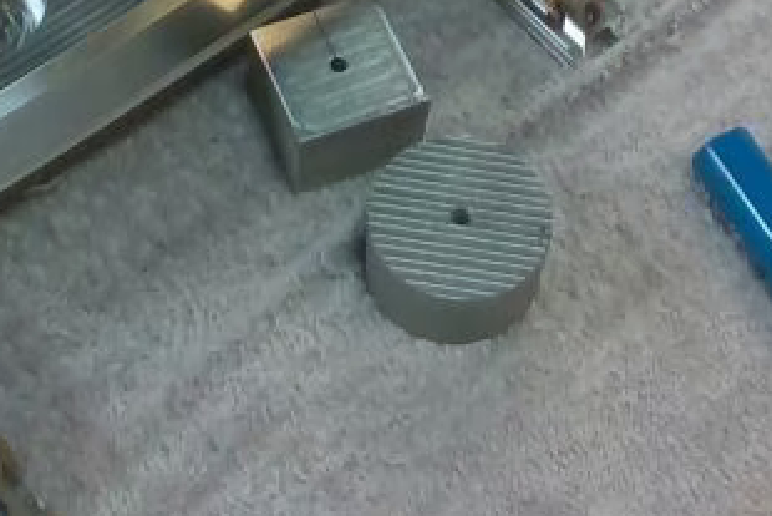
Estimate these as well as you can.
Determine the physical width of the round grey disc. (in millimeters) Leave out the unit. 49
Compute the norm of the vector from the grey square block at x=339, y=93 to the round grey disc at x=461, y=238. (in millimeters) Leave out the unit. 54
Tell me how far into the scene the round grey disc sits, measured from the camera. (in millimeters) Leave out the unit. 396
